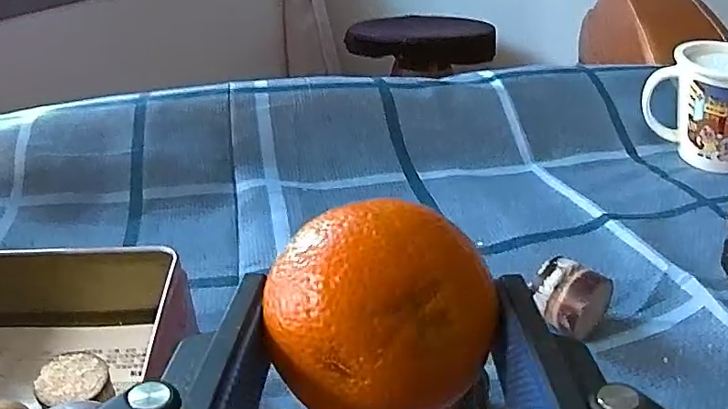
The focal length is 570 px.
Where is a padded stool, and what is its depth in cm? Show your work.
Position in the image: (425, 46)
Endpoints: (345, 43), (495, 47)
Span in pixels = sqrt((495 - 345)^2 + (47 - 43)^2) = 150 px
True span: about 59.3 cm
Distance from the camera = focal length * true span / span in pixels = 570 * 59.3 / 150 = 225.3 cm
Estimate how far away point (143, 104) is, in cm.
44.5
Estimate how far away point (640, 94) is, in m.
0.51
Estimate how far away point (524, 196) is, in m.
0.40
